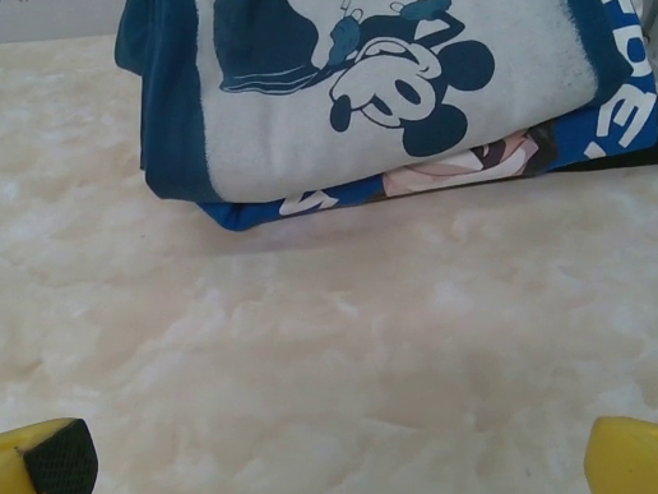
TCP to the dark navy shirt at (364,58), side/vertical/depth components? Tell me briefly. 0.012 meters to the right, 0.054 meters up and 0.171 meters forward in the hand's frame.
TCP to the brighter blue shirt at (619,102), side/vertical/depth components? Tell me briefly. 0.144 meters to the right, 0.031 meters up and 0.194 meters forward in the hand's frame.
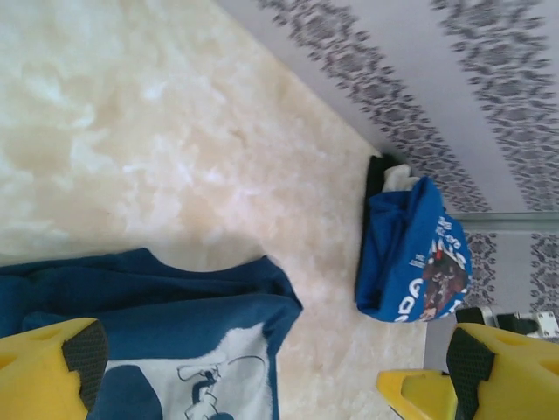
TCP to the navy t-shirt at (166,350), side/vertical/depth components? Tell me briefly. 0.076 meters to the left, 0.117 meters down and 0.101 meters forward in the hand's frame.
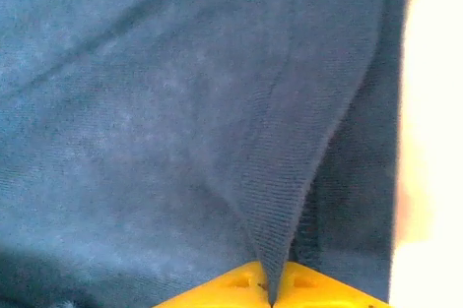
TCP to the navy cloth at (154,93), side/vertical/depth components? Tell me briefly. 0.033 meters to the left, 0.037 meters up and 0.033 meters forward in the hand's frame.
